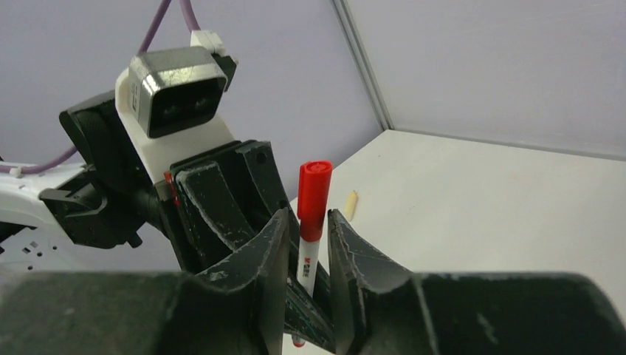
How broad is the red pen cap, in inches? Just the number. 0.5
Depth to the red pen cap, please. [inches] Just the number. 5.2
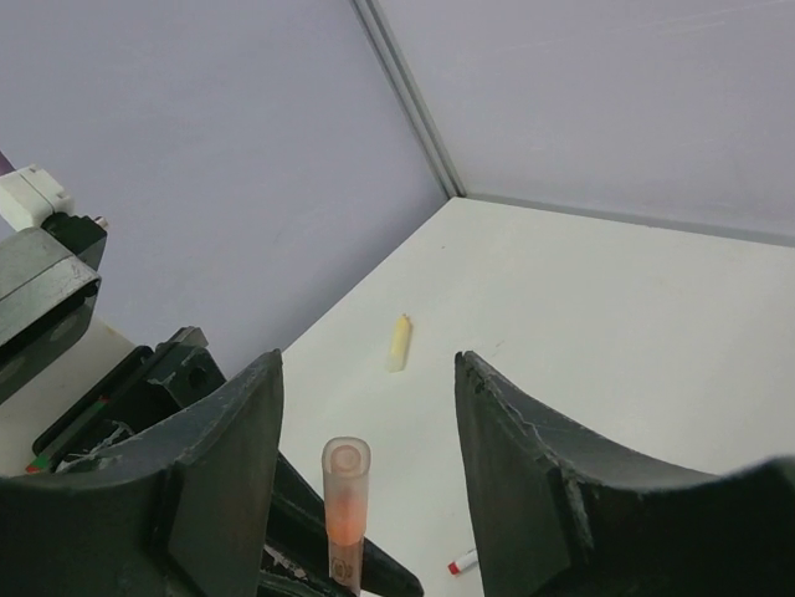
How broad is the translucent cap, in inches? Just the number. 0.4
Depth to the red-ended pen at 458,569, please. [inches] Just the number. 18.3
